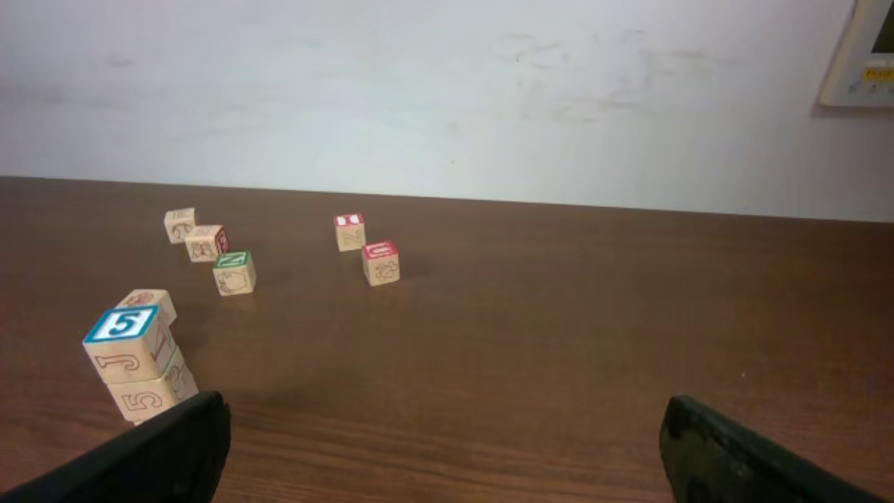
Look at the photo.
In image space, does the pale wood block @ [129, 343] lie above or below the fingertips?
above
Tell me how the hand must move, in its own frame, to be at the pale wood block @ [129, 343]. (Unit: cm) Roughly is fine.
left by 17, down by 7 and forward by 13
